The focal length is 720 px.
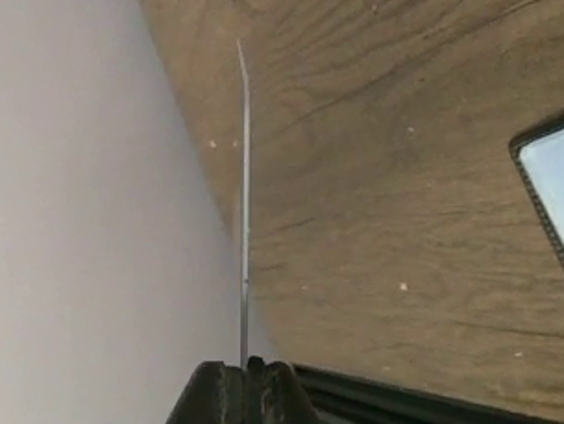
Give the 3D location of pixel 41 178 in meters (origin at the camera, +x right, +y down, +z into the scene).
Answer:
(-0.234, -0.032, 0.687)

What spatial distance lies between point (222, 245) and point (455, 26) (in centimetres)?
47.1

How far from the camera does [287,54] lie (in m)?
0.450

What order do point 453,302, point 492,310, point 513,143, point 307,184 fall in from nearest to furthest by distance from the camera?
point 513,143 → point 492,310 → point 453,302 → point 307,184

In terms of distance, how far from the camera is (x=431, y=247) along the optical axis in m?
0.392

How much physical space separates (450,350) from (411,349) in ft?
0.136

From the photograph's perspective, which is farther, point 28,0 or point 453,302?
point 28,0

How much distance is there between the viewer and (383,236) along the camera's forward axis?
43.0 centimetres

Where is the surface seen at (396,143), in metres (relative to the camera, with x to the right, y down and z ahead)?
(0.060, -0.036, 0.382)

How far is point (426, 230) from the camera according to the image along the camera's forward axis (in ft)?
1.276

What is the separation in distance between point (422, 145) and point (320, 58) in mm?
92

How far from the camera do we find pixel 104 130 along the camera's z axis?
0.715 metres

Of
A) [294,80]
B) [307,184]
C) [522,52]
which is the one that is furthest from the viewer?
[307,184]

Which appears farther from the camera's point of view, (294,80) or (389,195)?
(294,80)

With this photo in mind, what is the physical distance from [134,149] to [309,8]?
1.188ft

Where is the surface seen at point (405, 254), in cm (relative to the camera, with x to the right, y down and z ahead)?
(6.9, 2.3, 41.7)

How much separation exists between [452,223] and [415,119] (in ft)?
0.179

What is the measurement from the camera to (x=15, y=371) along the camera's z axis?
662 mm

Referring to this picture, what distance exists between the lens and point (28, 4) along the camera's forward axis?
0.700 m

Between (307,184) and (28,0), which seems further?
(28,0)

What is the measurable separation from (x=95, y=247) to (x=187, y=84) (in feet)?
0.618

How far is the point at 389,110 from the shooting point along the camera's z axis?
377 millimetres

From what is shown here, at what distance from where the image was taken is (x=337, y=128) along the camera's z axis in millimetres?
431
